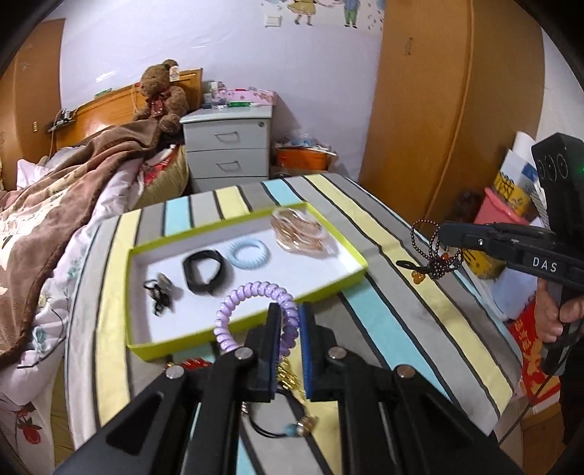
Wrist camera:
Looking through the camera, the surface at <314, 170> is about 123.4 centimetres away.
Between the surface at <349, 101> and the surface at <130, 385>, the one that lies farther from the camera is the surface at <349, 101>.
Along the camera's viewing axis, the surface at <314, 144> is 128.8 centimetres out.
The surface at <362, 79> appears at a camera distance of 104.7 centimetres.
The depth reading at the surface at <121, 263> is 27.2 centimetres.
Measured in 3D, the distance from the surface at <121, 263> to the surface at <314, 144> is 129.3 centimetres.
